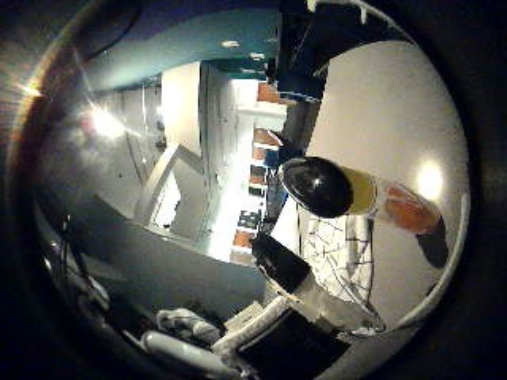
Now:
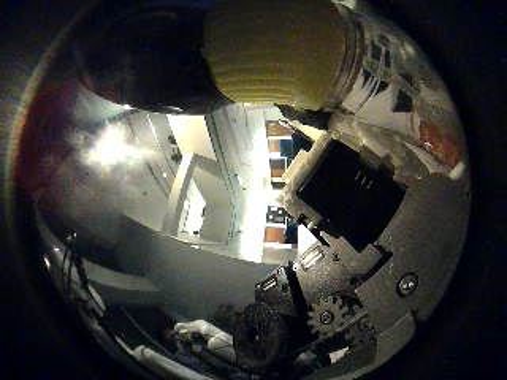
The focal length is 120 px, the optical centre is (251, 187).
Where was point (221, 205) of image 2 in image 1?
[196, 201]
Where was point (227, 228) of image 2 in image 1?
[198, 226]
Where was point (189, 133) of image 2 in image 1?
[179, 124]
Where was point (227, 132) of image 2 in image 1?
[216, 130]
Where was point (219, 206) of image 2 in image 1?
[194, 202]
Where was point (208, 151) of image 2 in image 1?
[194, 145]
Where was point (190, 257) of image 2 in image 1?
[160, 249]
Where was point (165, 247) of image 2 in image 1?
[135, 236]
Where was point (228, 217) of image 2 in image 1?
[201, 215]
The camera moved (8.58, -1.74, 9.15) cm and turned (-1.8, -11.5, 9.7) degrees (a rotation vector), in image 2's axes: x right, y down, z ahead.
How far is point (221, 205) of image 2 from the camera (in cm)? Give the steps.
Match in image 1: (196, 201)
Lens distortion: small
Without the rotation = (196, 201) rotated by (1.8, 11.5, -9.7) degrees = (226, 203)
Shift in x = 226 - 221 = 5 px, too small to triangulate
Estimated depth: about 476.4 cm
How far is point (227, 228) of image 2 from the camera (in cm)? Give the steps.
Match in image 1: (198, 226)
Lens distortion: small
Without the rotation = (198, 226) rotated by (1.8, 11.5, -9.7) degrees = (231, 226)
Shift in x = 231 - 227 = 4 px, too small to triangulate
Estimated depth: about 432.5 cm
